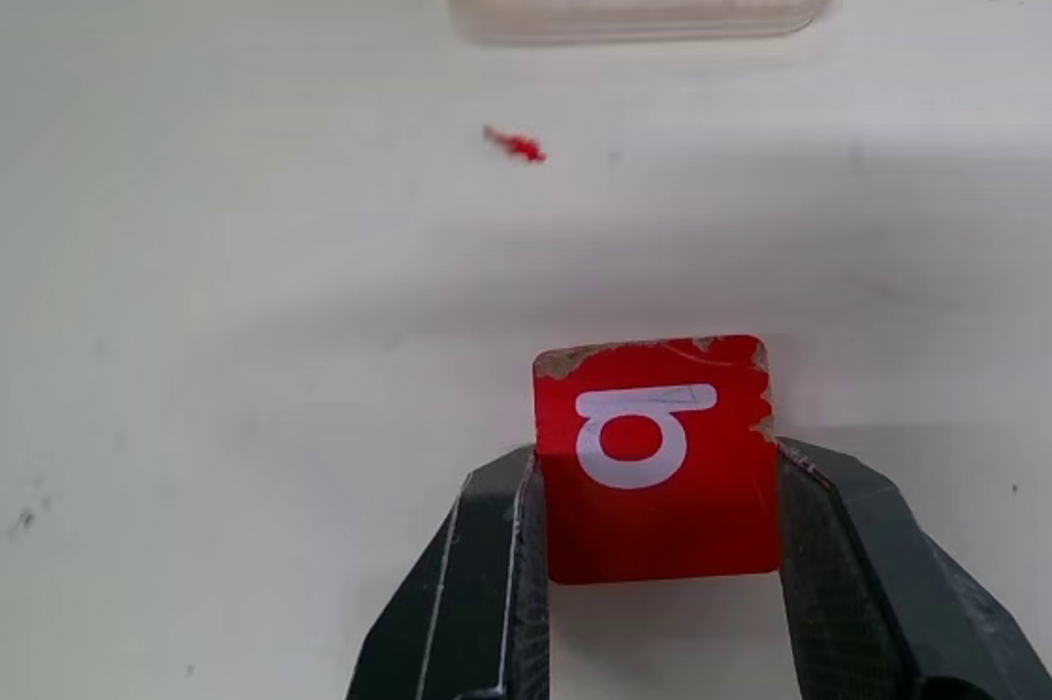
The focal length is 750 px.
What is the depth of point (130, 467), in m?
0.101
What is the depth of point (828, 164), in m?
0.115
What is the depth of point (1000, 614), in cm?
6.3
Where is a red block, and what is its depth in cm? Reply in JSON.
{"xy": [653, 431], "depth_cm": 9.6}
